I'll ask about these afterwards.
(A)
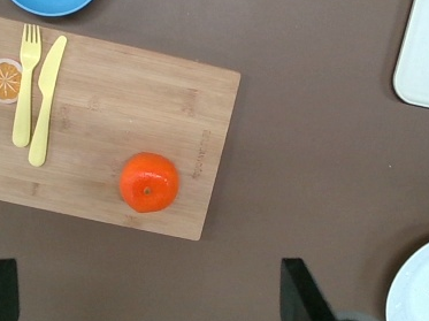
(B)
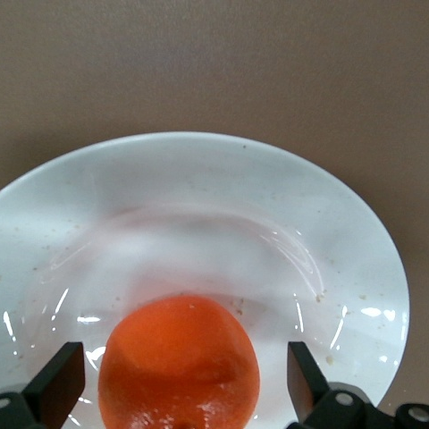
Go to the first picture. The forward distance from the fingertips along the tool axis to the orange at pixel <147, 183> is 37.0 cm.
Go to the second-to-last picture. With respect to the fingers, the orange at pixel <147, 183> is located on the left.
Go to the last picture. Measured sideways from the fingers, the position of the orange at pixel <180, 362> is 0.1 cm left.
